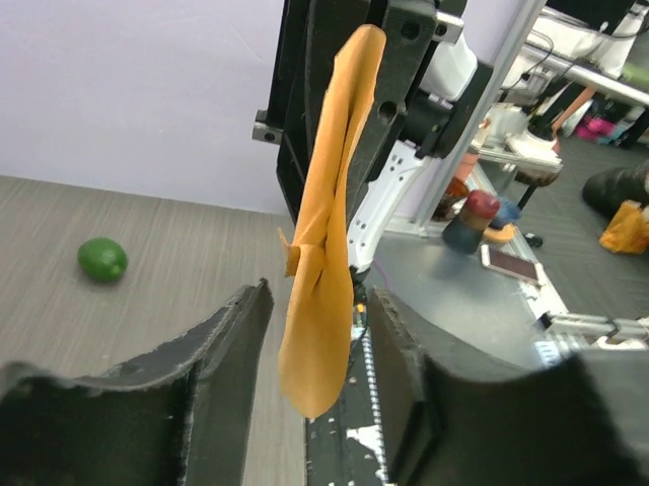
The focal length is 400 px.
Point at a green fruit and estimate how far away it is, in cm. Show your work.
Location: (102, 258)
Edges: (102, 237), (102, 281)
Size in the image = 281 - 237 = 44 px
True size ~ 7.3 cm
Depth = focal length * true size / size in the image = 400 * 7.3 / 44 = 66.4 cm
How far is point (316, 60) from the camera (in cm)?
16.3
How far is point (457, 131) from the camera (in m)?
0.508
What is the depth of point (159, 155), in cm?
80.2
